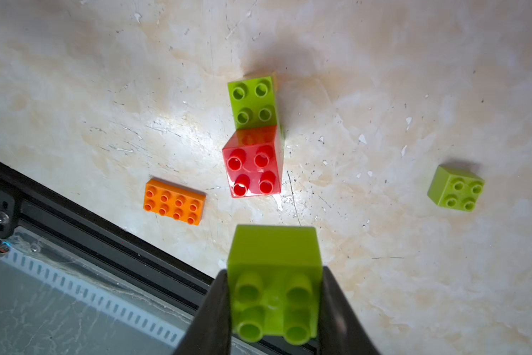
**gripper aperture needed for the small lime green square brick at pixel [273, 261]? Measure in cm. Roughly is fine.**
3

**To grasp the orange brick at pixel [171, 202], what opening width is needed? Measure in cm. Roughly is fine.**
3

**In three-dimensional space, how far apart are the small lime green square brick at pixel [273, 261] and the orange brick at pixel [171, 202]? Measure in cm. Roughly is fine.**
21

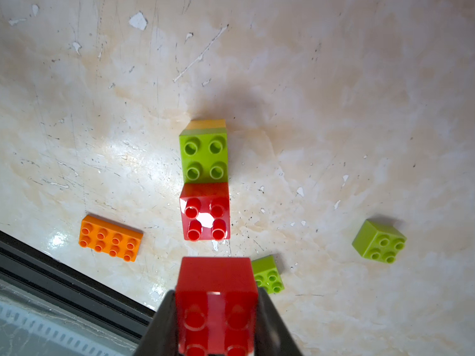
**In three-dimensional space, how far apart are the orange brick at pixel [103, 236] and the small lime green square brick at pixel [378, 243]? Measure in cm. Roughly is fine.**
28

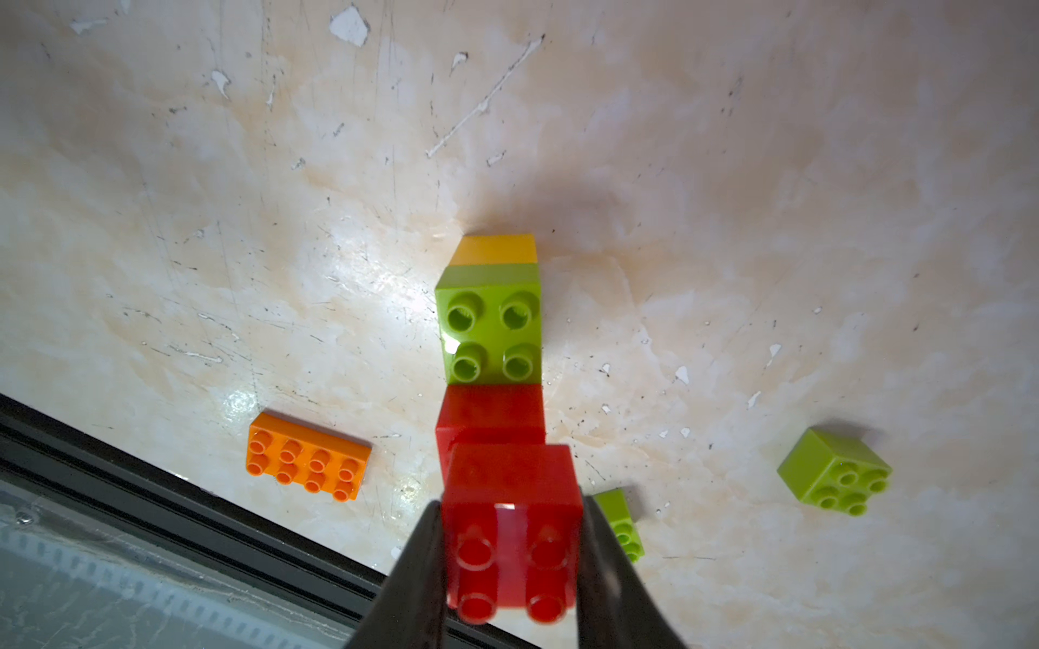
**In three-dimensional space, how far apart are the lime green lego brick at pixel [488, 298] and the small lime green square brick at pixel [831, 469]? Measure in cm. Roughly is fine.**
20

